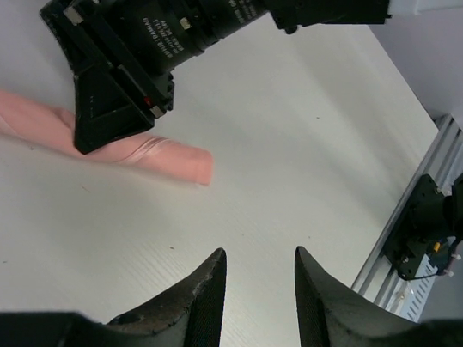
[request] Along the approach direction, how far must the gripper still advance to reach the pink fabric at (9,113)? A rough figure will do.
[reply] Roughly 6 inches
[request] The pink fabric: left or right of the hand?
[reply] Left
